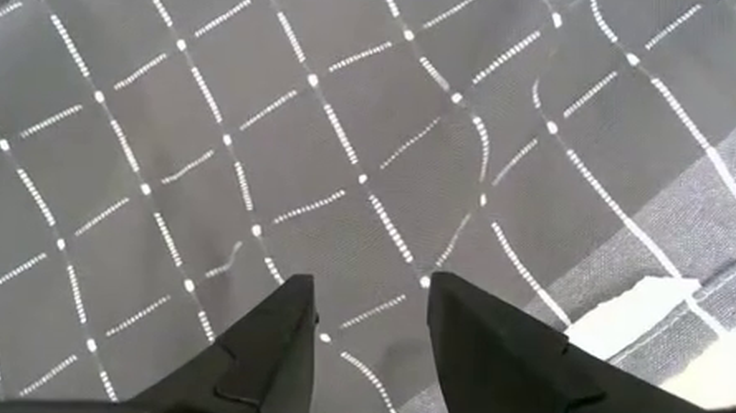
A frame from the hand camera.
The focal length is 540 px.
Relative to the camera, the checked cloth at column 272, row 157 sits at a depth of 178 millimetres.
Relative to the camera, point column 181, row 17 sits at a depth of 188 millimetres.
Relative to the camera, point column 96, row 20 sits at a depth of 189 millimetres.
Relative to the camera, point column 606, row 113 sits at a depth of 180 millimetres.
